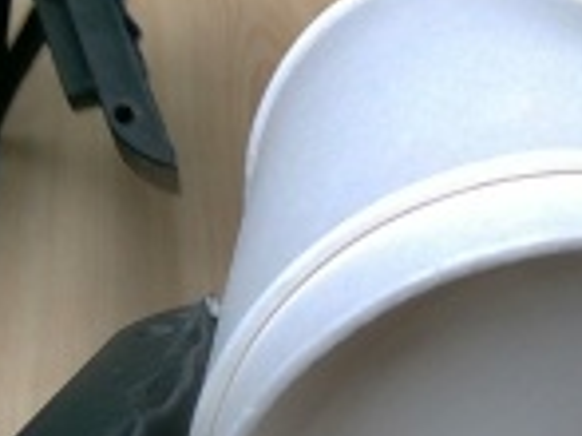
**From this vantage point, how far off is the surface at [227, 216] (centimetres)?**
34.0

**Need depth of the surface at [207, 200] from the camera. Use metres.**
0.350

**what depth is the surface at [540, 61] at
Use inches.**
3.4

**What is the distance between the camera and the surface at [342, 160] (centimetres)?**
8.0

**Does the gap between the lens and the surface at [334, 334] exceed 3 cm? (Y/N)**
Y

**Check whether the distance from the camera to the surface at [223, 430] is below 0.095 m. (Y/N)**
Y

